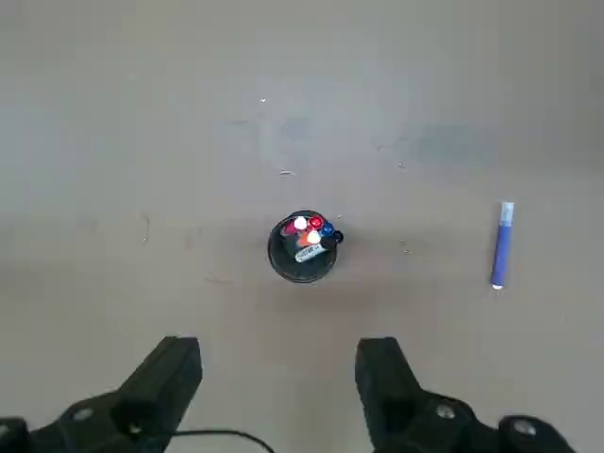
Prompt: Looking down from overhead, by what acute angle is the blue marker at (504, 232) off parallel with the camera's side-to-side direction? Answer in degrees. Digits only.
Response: 88

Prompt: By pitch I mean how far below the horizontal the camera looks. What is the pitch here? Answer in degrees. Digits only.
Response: 81

